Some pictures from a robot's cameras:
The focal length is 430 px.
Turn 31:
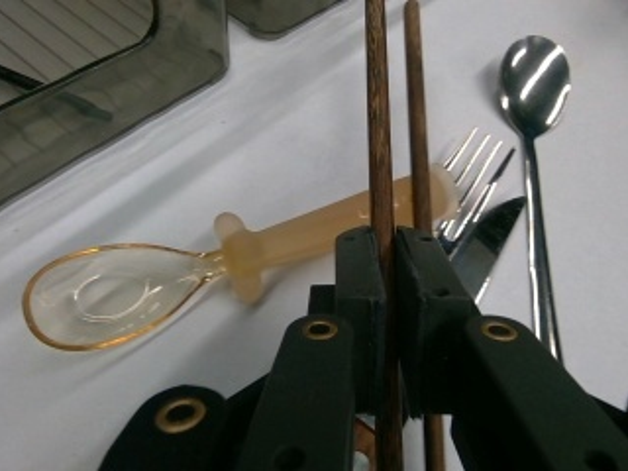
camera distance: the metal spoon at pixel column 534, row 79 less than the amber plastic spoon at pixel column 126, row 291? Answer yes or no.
no
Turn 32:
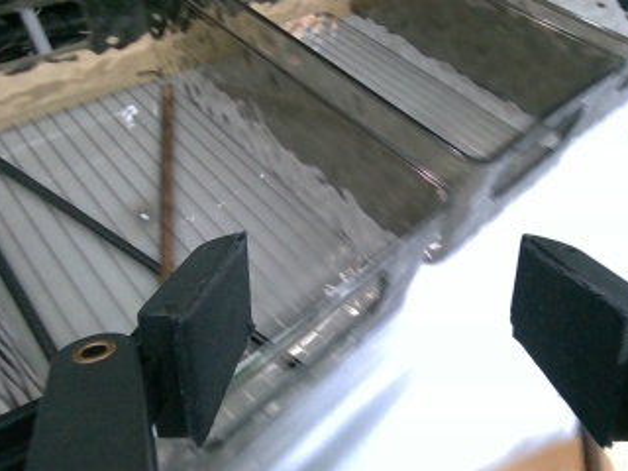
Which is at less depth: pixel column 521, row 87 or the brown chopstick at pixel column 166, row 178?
the brown chopstick at pixel column 166, row 178
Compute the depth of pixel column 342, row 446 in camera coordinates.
0.174 m
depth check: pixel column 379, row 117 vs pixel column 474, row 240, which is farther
pixel column 474, row 240
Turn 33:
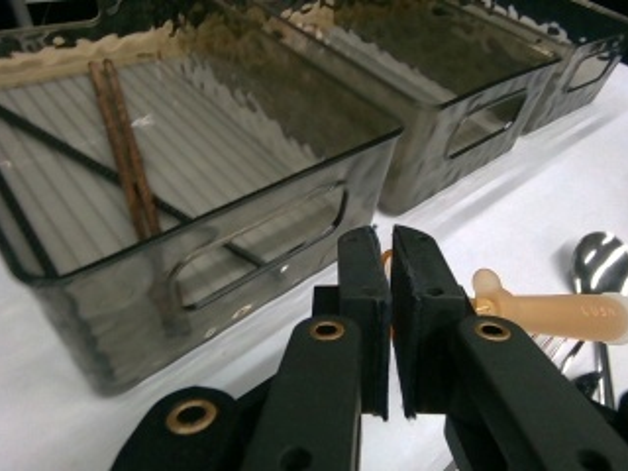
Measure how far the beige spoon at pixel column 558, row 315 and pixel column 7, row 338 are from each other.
0.214 m
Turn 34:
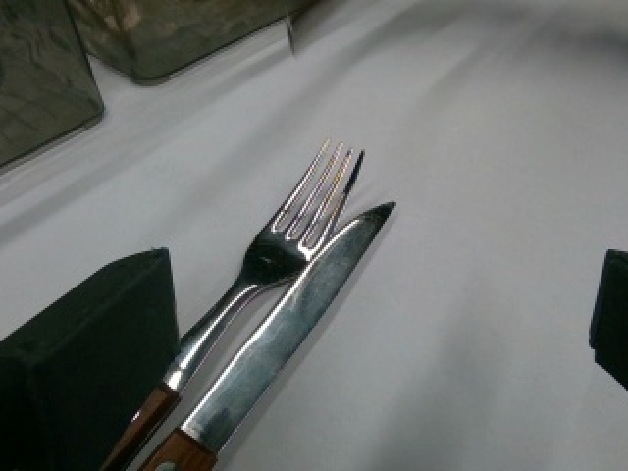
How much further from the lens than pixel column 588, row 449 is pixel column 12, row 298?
0.021 m
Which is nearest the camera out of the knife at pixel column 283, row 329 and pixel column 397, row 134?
the knife at pixel column 283, row 329
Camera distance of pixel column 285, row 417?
0.120 m
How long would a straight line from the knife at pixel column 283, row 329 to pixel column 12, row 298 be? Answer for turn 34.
0.085 m
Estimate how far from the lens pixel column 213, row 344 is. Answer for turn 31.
0.127 m
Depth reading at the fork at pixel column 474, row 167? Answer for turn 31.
0.175 m
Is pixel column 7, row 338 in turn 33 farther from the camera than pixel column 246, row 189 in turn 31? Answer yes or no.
yes
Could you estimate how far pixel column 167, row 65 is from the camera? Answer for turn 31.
0.155 m
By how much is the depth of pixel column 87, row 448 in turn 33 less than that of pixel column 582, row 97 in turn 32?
0.049 m
